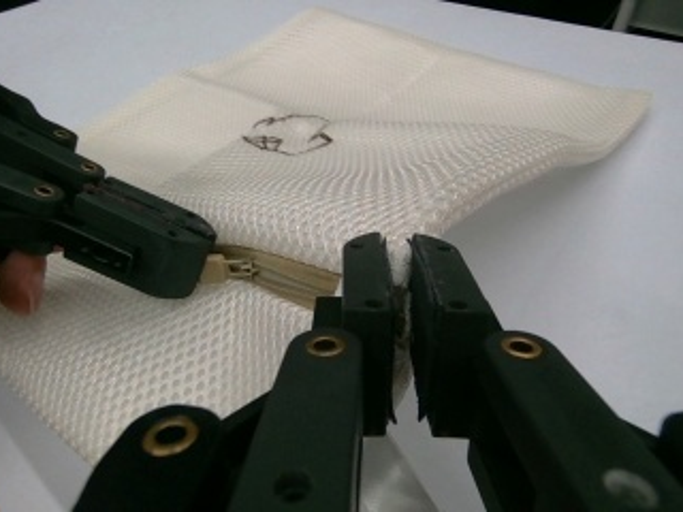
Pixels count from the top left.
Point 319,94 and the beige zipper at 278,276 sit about 220 mm from each other.
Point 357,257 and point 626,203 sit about 209 mm from each other.
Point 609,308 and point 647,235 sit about 56 mm from each other.
